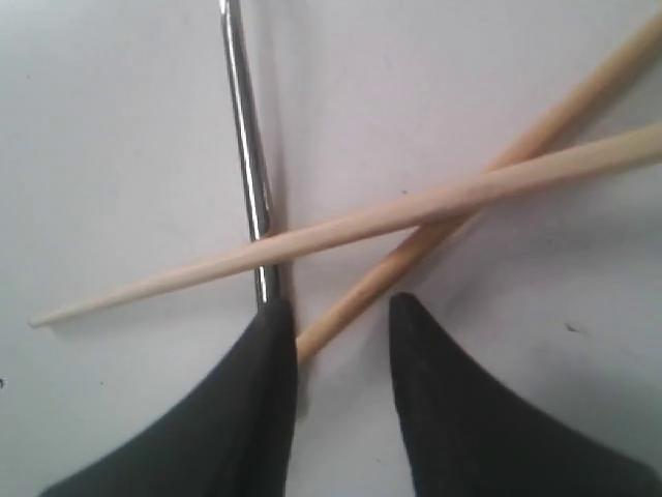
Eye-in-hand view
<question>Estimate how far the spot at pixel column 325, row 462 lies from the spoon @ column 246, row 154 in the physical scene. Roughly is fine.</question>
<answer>Just about 9cm.</answer>
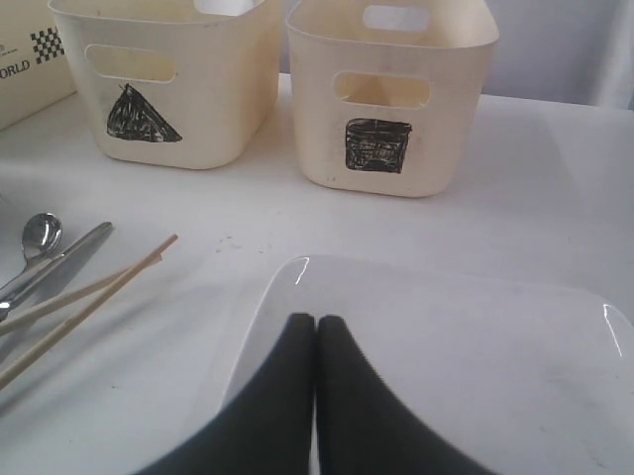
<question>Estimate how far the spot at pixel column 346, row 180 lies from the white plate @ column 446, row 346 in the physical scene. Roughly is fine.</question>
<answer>Just about 20cm.</answer>
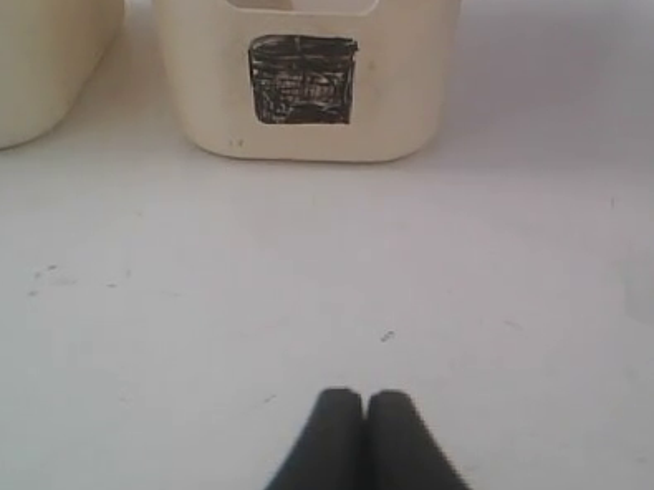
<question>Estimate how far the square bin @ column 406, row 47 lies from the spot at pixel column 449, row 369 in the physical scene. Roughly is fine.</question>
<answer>Just about 17cm.</answer>
